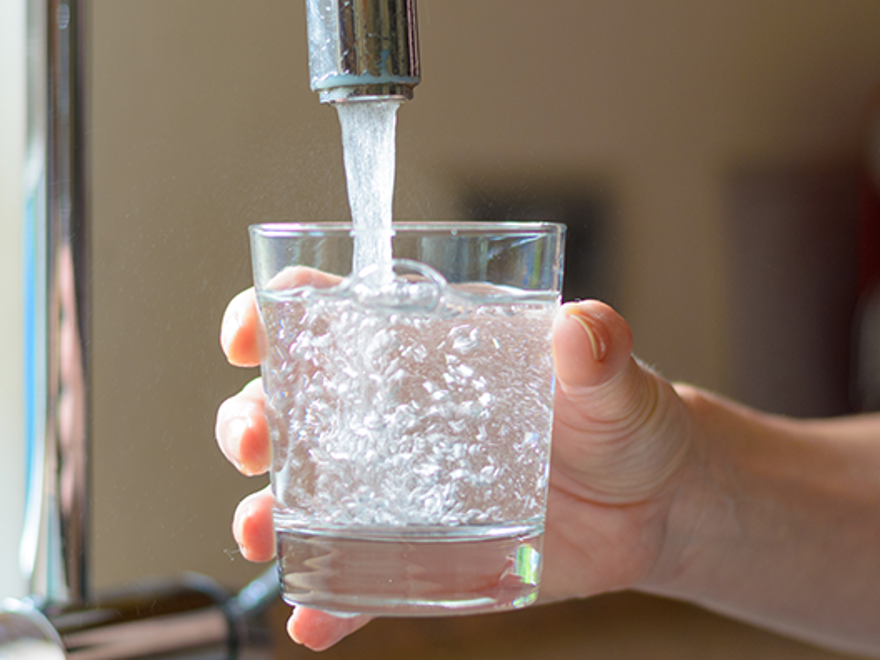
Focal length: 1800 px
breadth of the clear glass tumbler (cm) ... 7.1
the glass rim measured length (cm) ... 8.1
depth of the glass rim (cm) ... 45.3
